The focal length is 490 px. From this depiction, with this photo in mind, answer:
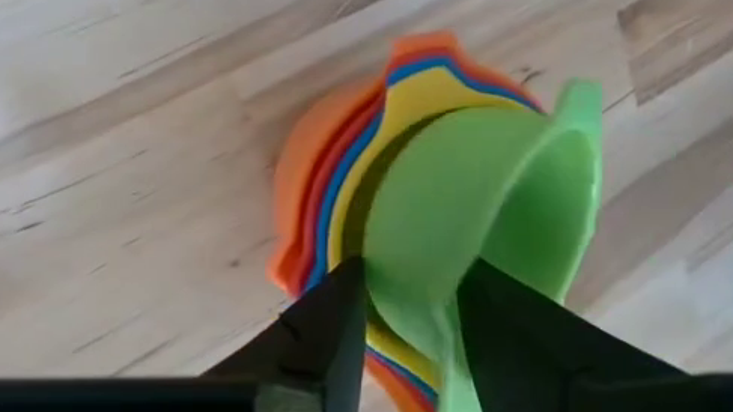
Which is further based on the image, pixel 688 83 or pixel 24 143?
pixel 688 83

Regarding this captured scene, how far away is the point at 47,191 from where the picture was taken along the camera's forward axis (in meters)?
0.143

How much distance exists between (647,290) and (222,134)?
21.7cm

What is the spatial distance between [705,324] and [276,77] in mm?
263

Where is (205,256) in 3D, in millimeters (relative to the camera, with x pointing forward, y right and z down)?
(164, -54, 17)

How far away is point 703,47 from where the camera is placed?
0.220m

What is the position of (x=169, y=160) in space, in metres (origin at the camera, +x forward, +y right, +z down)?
(0.153, -0.062, -0.014)

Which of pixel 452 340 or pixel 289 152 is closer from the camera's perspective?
pixel 452 340

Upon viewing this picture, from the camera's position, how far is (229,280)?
16.9 cm

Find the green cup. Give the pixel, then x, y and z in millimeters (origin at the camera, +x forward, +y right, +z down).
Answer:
(483, 214), at (93, 22, 2)

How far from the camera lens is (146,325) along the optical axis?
0.162 meters

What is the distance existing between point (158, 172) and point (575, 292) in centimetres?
18.5

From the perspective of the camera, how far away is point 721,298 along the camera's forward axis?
0.266 meters

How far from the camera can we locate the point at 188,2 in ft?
0.474

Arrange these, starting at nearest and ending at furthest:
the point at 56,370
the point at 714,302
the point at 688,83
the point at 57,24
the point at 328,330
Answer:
1. the point at 328,330
2. the point at 57,24
3. the point at 56,370
4. the point at 688,83
5. the point at 714,302

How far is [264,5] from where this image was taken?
0.152m

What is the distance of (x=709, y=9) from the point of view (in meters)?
0.216

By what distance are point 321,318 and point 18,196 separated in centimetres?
11.7
